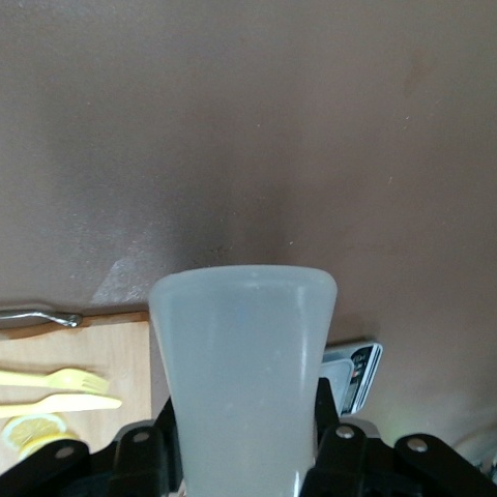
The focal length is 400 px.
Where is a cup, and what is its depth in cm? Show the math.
Pixel: (241, 330)
Opposite edges: (168, 381), (317, 381)
Apparent size = 317 - 168 = 149 px
True size ~ 5.3 cm
Distance = focal length * true size / apparent size = 400 * 5.3 / 149 = 14.2 cm
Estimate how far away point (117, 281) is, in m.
0.376
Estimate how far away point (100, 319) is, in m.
0.383
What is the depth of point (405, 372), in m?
0.638
